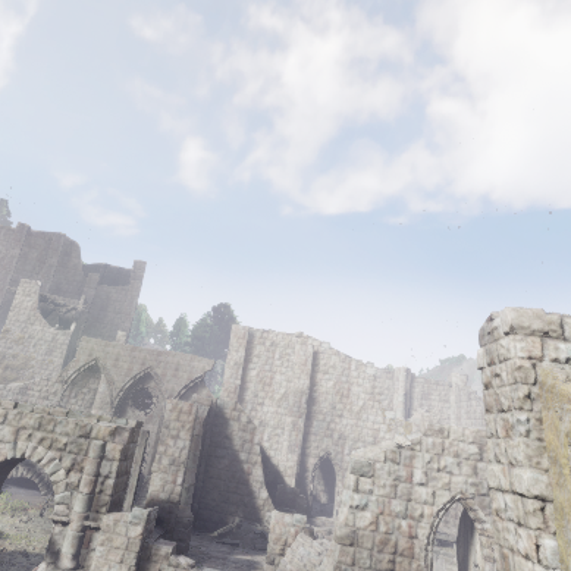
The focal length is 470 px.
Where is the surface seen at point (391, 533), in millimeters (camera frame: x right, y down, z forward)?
(3037, 7255, 15047)

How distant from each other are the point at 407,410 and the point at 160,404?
2199 cm

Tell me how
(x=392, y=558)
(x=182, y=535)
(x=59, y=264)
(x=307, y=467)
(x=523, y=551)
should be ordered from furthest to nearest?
(x=59, y=264) > (x=307, y=467) > (x=182, y=535) > (x=392, y=558) > (x=523, y=551)

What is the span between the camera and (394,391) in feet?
148

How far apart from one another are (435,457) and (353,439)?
20.0 m

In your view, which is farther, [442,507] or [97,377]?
[97,377]

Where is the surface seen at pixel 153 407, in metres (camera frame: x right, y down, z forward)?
(-9.88, 8.86, 35.27)

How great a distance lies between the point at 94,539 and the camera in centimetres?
1505

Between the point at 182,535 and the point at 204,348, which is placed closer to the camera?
the point at 182,535

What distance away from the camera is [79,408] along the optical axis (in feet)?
113

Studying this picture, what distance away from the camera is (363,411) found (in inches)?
1393

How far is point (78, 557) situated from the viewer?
1483 cm

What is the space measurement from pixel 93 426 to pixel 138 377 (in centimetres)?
2028

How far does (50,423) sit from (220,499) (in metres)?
11.6

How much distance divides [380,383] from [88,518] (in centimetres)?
3347

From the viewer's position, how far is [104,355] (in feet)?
116

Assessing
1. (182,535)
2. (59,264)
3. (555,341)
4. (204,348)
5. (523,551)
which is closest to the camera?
(523,551)

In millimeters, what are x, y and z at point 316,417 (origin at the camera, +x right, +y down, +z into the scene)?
(2031, 9359, 35275)

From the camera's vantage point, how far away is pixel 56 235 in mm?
54794

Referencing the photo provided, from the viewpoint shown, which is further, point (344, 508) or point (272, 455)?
point (272, 455)

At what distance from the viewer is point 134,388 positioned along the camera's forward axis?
35437 mm

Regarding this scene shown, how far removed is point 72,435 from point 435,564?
15.4 metres

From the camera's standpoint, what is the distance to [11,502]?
74.8 feet
